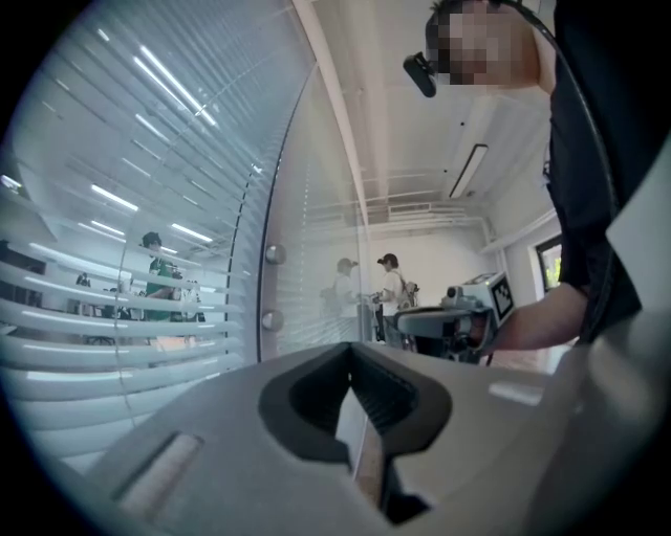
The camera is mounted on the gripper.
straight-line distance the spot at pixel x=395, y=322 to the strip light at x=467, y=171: 2.7 metres
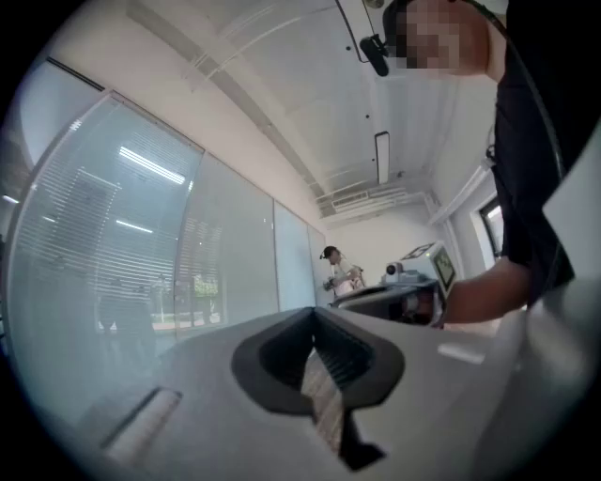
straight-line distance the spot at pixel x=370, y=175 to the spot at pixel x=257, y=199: 2.8 metres
